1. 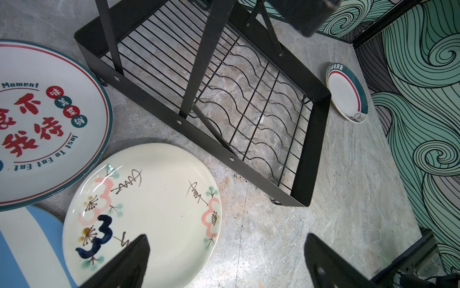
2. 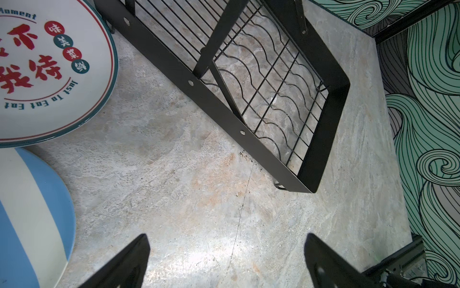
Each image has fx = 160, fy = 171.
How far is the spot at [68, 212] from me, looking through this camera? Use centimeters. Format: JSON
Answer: {"answer_cm": 18.0}
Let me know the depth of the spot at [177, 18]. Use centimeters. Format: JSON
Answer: {"answer_cm": 27.4}
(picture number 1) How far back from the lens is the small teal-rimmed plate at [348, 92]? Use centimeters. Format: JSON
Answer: {"answer_cm": 55.3}
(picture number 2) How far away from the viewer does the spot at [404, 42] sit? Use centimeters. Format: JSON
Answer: {"answer_cm": 60.9}
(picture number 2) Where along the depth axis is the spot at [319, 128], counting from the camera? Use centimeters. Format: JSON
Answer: {"answer_cm": 35.0}
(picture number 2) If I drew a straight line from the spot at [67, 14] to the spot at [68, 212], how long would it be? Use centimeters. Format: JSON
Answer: {"answer_cm": 22.8}
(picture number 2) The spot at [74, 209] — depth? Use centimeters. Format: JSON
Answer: {"answer_cm": 19.0}
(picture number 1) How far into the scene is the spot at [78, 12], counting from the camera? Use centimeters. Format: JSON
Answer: {"answer_cm": 26.9}
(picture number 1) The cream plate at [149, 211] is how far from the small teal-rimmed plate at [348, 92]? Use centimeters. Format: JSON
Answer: {"answer_cm": 67.4}
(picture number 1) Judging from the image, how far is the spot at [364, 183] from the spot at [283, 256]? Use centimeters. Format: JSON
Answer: {"answer_cm": 35.1}
